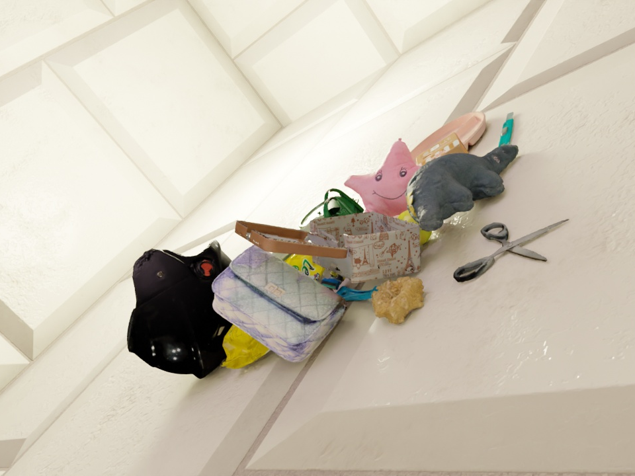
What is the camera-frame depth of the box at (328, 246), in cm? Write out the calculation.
Edges: (249, 241), (420, 229)
Real size across the line of sight ≈ 27.6 cm
Size in the image = √((420 - 249)² + (241 - 229)²) = 171 px
Focal length ≈ 610 px
Depth = focal length · real size / size in the image = 610 · 27.6 / 171 = 98.5 cm
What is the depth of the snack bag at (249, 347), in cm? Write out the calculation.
Edges: (310, 256), (227, 368)
Real size across the line of sight ≈ 25.6 cm
Size in the image = √((310 - 227)² + (368 - 256)²) = 139 px
Depth = focal length · real size / size in the image = 610 · 25.6 / 139 = 112.3 cm
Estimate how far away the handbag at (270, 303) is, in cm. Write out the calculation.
Edges: (226, 268), (326, 337)
Real size across the line of sight ≈ 19.6 cm
Size in the image = √((326 - 226)² + (337 - 268)²) = 121 px
Depth = focal length · real size / size in the image = 610 · 19.6 / 121 = 98.8 cm
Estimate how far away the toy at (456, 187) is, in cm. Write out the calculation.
Edges: (409, 209), (518, 147)
Real size across the line of sight ≈ 20.8 cm
Size in the image = √((518 - 409)² + (209 - 147)²) = 125 px
Depth = focal length · real size / size in the image = 610 · 20.8 / 125 = 101.5 cm
